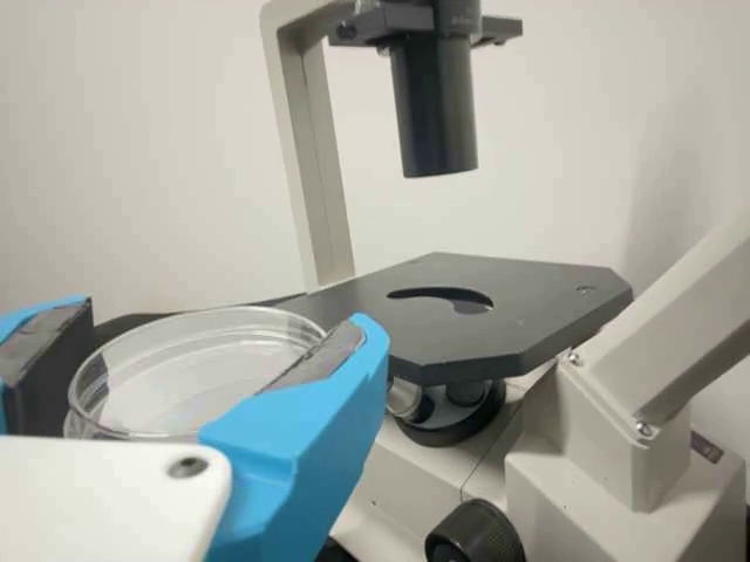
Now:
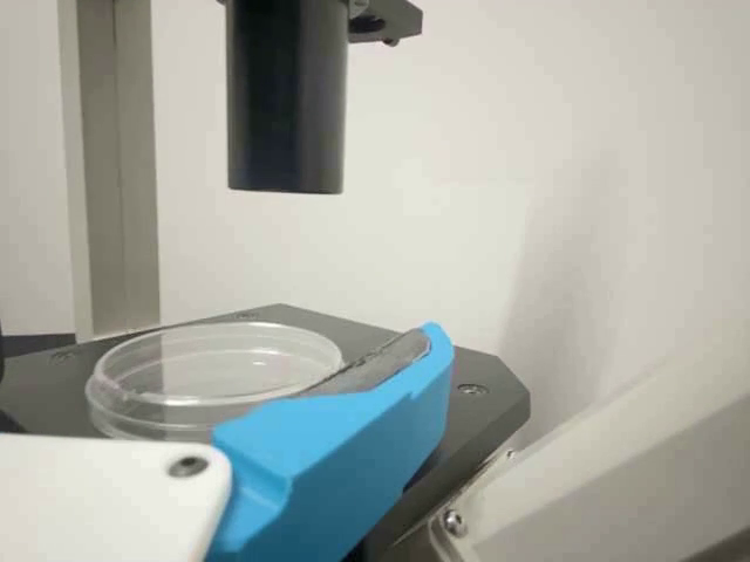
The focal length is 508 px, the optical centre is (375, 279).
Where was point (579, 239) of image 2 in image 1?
[676, 234]
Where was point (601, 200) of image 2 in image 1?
[691, 200]
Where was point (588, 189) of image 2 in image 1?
[678, 192]
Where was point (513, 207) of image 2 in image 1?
[615, 215]
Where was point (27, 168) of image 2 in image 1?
[211, 232]
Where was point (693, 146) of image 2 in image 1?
out of view
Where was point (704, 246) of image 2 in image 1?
out of view
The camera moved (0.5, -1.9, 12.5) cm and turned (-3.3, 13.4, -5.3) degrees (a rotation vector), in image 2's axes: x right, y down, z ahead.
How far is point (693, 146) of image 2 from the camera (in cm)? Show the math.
Same point in image 1: out of view, so can't triangulate
Depth ~ 34.7 cm
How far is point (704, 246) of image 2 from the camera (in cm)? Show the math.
Same point in image 1: out of view, so can't triangulate
Depth ~ 35.5 cm
